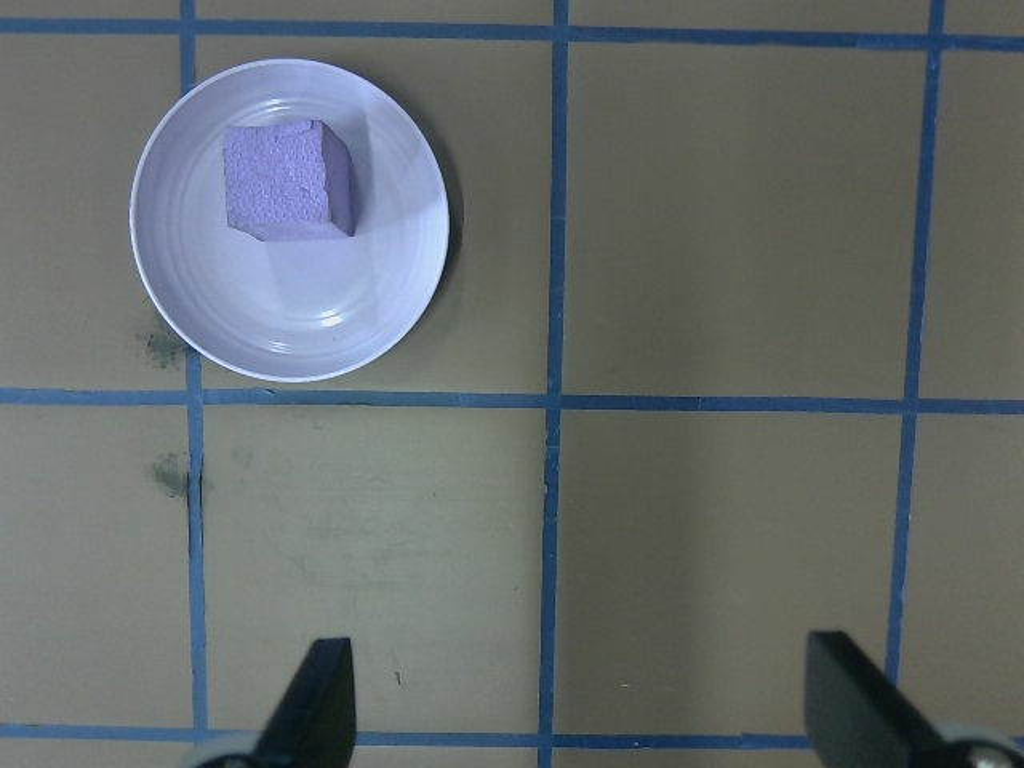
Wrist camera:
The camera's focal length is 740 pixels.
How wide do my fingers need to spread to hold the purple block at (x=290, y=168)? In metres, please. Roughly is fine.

0.08 m.

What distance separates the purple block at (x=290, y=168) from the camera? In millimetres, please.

420 mm.

